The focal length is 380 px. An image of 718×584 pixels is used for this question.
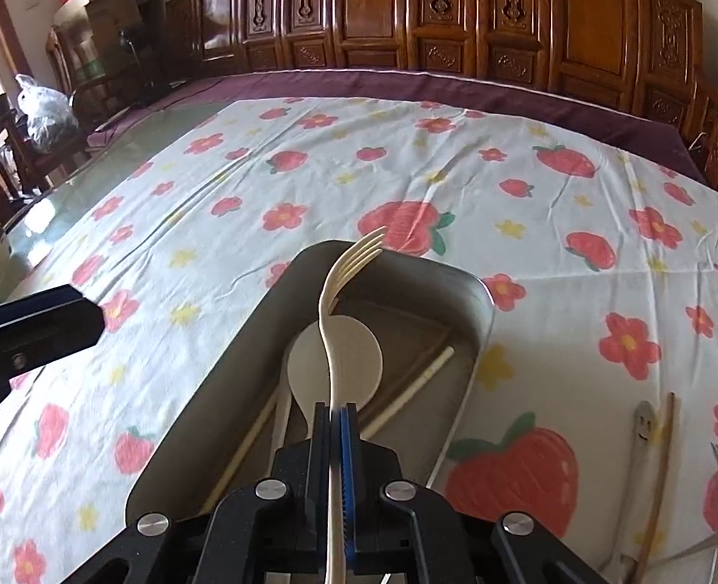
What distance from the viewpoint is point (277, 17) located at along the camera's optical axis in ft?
3.711

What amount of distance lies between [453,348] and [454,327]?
0.044 ft

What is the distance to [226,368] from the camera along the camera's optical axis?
0.620 feet

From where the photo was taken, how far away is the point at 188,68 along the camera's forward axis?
142.1 centimetres

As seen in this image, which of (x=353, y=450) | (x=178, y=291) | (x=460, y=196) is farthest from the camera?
(x=460, y=196)

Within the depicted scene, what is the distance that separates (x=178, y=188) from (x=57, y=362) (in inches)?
10.53

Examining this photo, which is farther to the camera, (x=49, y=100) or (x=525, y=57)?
(x=49, y=100)

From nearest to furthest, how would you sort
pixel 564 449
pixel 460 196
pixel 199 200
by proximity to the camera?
pixel 564 449 → pixel 460 196 → pixel 199 200

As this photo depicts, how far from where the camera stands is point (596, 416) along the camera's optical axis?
19.3cm

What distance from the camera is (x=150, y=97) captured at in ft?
4.266

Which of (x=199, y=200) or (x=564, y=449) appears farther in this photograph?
(x=199, y=200)

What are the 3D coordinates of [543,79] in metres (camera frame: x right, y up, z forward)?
(0.546, 0.631, 0.883)

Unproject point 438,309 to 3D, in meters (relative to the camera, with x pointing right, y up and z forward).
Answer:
(0.051, -0.011, 0.235)

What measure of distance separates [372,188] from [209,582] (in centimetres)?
36.4

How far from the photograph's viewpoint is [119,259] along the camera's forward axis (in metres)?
0.353

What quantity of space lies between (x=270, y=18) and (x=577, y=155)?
130.1cm

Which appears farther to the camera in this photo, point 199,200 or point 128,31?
point 128,31

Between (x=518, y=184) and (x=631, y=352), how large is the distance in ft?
0.690

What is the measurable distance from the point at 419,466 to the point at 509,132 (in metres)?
0.437

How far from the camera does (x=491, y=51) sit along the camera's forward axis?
91.0 cm

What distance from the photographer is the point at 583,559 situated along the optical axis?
13.7 cm

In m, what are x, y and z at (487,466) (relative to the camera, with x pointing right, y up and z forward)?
(0.073, -0.095, 0.185)

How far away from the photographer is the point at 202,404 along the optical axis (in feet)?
0.578
